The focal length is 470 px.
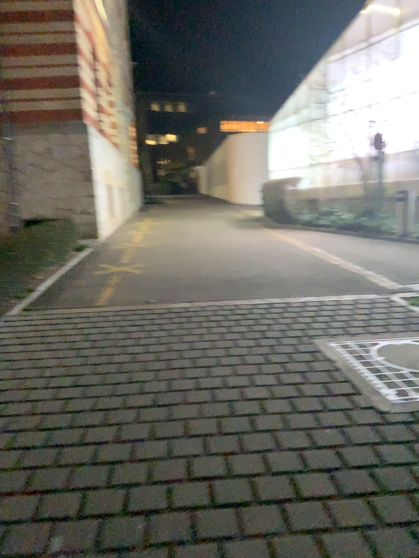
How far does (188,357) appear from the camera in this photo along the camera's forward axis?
388 centimetres

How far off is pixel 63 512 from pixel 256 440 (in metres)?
1.07

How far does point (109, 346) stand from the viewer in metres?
4.16

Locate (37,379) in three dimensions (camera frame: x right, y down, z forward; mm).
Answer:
(-1288, 752, 3493)

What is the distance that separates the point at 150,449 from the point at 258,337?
1958mm

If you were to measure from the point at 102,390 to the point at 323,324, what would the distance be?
7.66 ft

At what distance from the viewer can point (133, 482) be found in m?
2.27

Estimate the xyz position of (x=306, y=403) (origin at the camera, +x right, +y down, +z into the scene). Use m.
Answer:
(0.63, 0.81, 3.04)

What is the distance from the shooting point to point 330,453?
97.6 inches

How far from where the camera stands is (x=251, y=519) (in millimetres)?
2009

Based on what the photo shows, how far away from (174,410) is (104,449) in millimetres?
569

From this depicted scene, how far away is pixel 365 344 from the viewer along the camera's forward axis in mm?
4044

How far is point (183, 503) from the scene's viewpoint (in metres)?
2.11

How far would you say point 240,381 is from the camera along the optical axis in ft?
11.2

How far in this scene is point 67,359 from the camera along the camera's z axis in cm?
387

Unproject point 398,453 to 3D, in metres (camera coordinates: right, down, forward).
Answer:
(0.99, 0.92, 2.47)

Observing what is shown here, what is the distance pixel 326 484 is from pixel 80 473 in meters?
1.20

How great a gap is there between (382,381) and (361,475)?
1150mm
